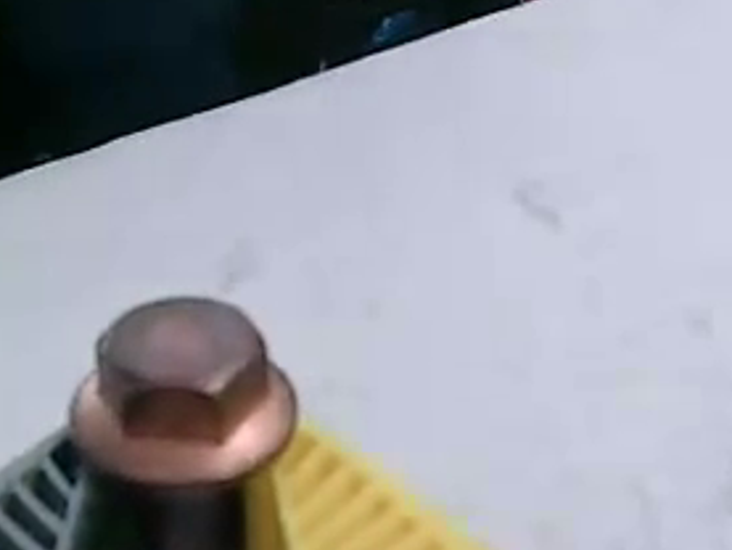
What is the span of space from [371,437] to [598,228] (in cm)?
12.3

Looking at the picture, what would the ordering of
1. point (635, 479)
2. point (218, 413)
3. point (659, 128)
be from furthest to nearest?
point (659, 128) > point (635, 479) > point (218, 413)

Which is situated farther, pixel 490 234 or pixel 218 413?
pixel 490 234

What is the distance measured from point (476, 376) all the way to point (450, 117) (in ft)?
0.486

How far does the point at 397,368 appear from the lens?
0.410 m

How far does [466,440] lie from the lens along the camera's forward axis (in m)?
0.384

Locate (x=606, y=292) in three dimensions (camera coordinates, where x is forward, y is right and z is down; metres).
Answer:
(0.424, 0.082, 0.006)

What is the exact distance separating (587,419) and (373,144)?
0.170m

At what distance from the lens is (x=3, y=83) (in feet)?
2.190

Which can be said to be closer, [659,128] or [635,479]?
[635,479]

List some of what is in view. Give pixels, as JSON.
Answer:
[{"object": "copper bolt", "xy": [183, 387]}]

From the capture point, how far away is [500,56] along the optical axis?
53.9 cm

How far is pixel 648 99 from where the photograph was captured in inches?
19.75

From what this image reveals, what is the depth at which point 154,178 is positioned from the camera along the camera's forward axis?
509 mm

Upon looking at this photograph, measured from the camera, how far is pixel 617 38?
1.767ft

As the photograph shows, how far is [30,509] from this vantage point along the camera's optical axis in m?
0.104

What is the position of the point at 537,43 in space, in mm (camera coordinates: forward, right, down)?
(544, 77, -104)

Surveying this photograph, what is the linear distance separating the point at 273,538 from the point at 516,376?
294mm
